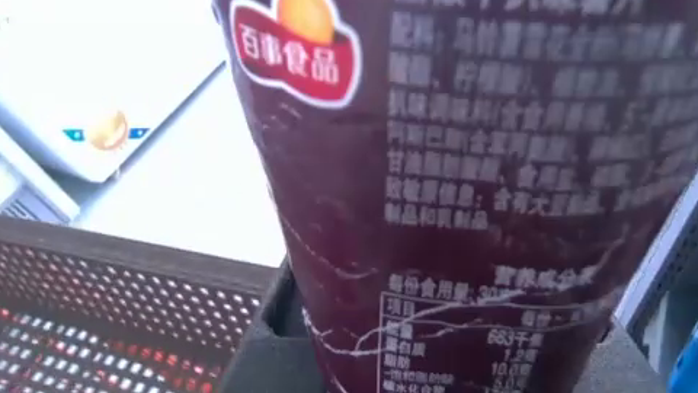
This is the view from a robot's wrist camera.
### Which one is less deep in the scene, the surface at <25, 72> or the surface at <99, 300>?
the surface at <99, 300>

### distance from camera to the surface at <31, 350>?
340mm

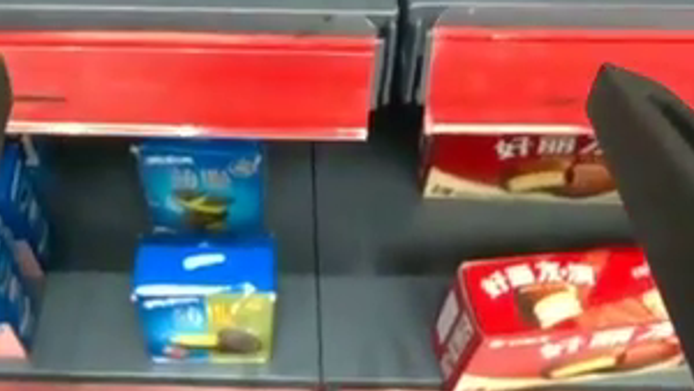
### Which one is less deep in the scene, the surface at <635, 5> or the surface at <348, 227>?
the surface at <635, 5>

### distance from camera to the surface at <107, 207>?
678mm

